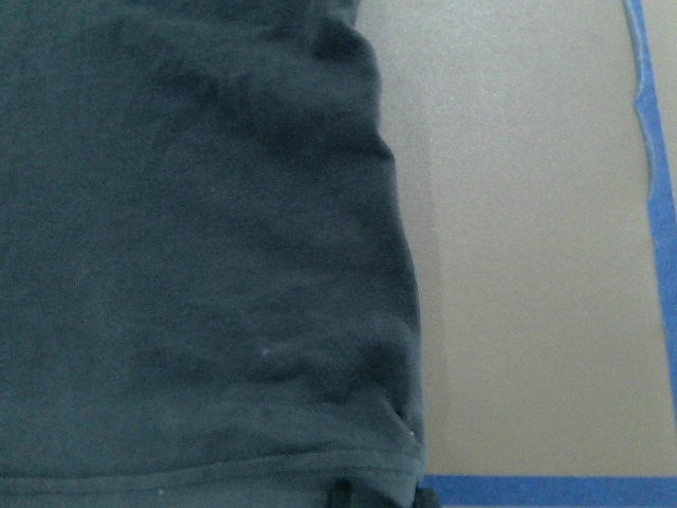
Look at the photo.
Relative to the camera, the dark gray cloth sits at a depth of nineteen centimetres.
